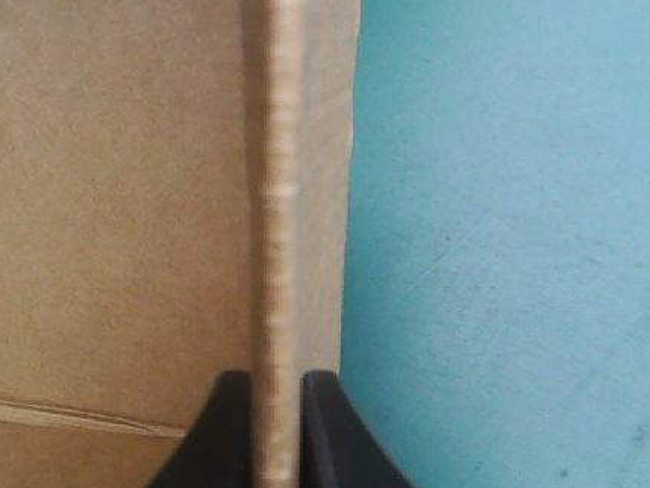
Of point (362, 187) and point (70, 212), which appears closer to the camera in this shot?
point (70, 212)

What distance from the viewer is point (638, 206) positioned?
36.9 cm

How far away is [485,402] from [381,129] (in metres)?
0.143

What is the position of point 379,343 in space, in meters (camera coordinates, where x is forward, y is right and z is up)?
(0.366, 0.026, -0.048)

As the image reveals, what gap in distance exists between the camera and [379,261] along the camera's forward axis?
0.374 meters

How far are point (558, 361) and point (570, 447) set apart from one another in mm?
38

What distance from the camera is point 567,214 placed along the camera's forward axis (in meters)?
0.371

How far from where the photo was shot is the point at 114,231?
0.165m

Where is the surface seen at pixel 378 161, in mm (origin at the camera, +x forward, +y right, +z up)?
(384, 27, 42)

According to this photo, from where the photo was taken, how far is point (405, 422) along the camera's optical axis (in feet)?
1.172

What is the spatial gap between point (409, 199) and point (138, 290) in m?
0.230

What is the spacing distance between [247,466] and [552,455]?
0.289m

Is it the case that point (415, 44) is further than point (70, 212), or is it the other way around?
point (415, 44)

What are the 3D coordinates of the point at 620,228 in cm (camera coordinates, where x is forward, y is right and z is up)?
(36.8, 13.9, 0.8)

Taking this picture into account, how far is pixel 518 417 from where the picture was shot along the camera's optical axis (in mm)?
354

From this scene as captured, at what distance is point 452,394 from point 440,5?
20.0 cm

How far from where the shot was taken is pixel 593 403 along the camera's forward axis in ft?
1.156

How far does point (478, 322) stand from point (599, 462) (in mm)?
79

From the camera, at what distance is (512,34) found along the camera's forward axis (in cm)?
39.2

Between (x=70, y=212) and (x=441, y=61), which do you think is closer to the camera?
(x=70, y=212)

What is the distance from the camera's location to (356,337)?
1.205ft
